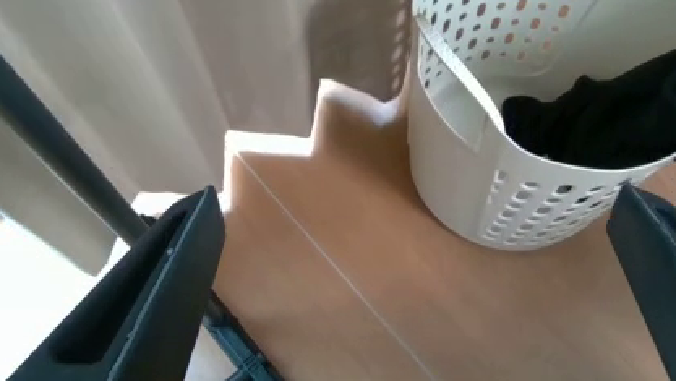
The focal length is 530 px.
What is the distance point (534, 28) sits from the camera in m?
0.850

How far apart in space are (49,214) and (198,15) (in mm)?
296

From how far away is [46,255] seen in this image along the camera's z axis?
826mm

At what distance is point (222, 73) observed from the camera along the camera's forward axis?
2.512 feet

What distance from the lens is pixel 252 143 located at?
3.006 feet

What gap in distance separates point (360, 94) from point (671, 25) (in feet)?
1.608

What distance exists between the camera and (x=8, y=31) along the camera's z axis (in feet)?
1.766

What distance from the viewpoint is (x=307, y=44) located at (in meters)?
0.740

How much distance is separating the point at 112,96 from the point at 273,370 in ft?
1.312

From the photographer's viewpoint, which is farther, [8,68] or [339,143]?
[339,143]

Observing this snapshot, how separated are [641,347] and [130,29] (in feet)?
2.595

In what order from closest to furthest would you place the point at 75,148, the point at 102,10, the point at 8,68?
1. the point at 8,68
2. the point at 75,148
3. the point at 102,10

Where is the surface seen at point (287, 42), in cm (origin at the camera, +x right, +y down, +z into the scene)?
(-6.4, -18.8, 69.8)

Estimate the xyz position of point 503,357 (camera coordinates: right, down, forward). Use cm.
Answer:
(24.1, 24.5, 75.0)

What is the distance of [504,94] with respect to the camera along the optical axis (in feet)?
3.078

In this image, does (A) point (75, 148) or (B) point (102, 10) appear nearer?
(A) point (75, 148)

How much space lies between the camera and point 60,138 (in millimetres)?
342

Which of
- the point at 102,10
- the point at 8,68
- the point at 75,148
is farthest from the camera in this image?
the point at 102,10

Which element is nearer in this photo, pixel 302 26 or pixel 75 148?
pixel 75 148

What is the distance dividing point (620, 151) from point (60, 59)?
66.6 cm

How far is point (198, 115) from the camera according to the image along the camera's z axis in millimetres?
726

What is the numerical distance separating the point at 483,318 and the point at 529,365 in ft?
0.307

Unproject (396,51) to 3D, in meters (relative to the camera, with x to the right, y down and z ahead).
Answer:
(0.088, -0.212, 0.819)
